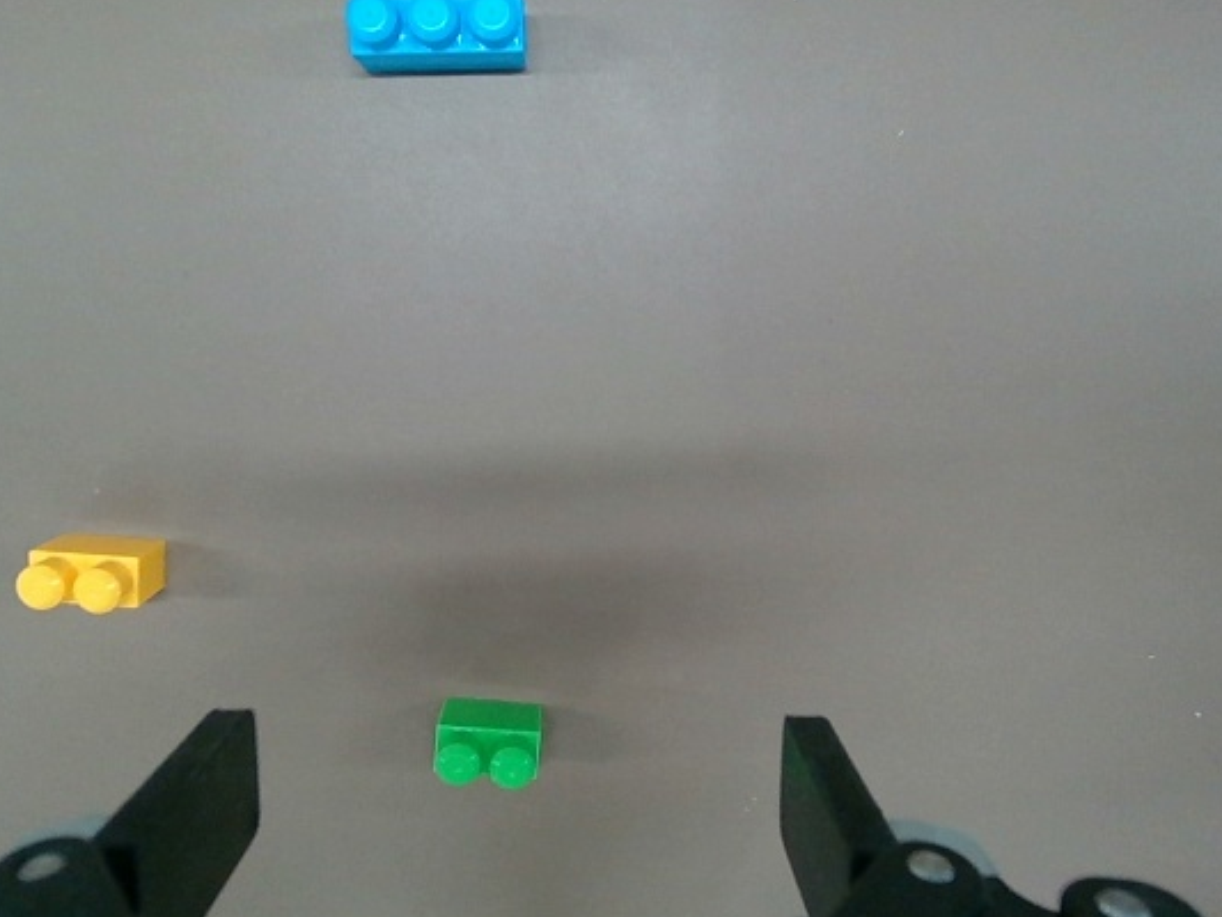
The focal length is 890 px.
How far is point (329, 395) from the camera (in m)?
0.537
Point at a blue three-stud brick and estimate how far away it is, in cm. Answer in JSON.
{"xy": [436, 30], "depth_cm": 46.1}
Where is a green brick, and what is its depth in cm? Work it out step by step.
Pixel: (487, 739)
Edges: (433, 739), (541, 748)
Size in pixels = √((541 - 433)² + (748 - 739)²) = 108 px
True size ≈ 6.4 cm
Distance from the camera = focal length · true size / size in pixels = 890 · 6.4 / 108 = 52.7 cm
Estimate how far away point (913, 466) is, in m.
0.556
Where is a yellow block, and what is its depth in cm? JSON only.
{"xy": [95, 571], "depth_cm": 49.5}
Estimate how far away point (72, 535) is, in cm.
53.9
